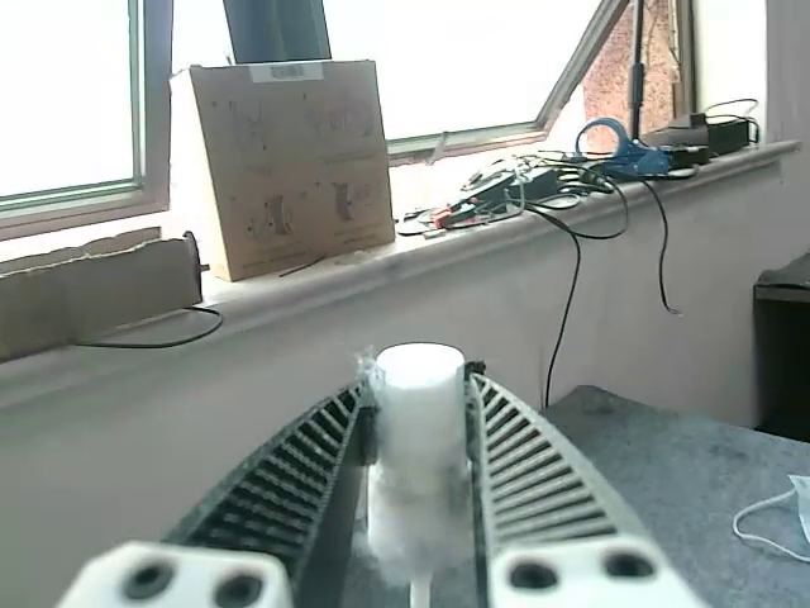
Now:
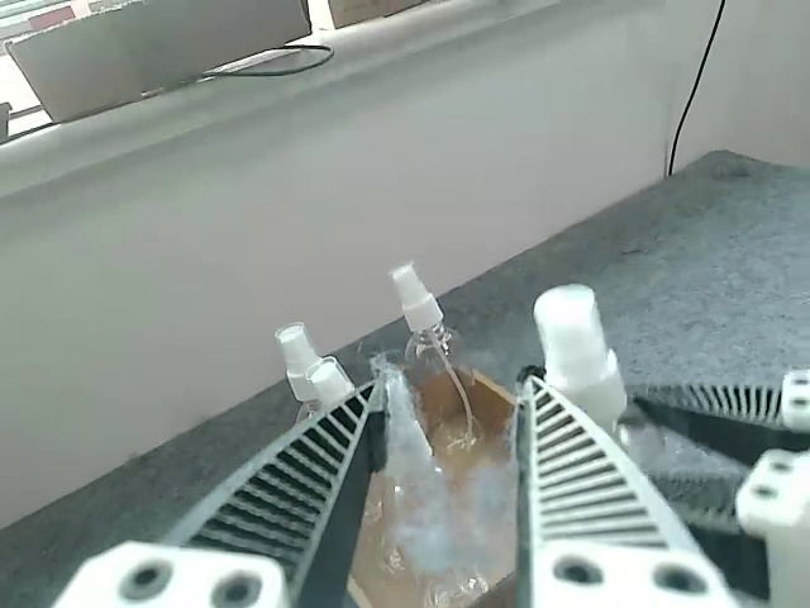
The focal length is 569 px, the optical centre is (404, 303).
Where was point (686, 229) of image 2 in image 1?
hidden
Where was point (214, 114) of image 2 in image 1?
[92, 371]
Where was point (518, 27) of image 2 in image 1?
[403, 285]
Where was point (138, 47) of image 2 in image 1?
[18, 312]
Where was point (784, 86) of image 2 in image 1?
[634, 329]
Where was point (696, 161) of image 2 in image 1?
[567, 396]
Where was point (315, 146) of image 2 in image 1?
[200, 394]
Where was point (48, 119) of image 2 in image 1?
out of view
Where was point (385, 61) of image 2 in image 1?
[278, 317]
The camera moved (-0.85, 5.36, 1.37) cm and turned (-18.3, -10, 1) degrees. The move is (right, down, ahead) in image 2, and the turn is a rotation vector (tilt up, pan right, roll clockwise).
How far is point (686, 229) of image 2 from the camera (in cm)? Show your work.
Same point in image 1: hidden, so can't triangulate
Depth ~ 59.1 cm
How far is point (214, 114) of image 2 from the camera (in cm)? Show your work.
Same point in image 1: (92, 371)
Lens distortion: small
With the camera's turn undone = (92, 371) rotated by (18.3, 10, -1) degrees = (208, 193)
Shift in y = 193 - 114 = 79 px
Pixels from centre = 193 - 303 = -110 px
Depth = (focal length * move down - pixels from centre * move ahead) / shift = (569 * 5.36 - (-110) * 1.37) / 79 = (3049.84 - (-150.7)) / 79 = 3200.54 / 79 = 40.5 cm
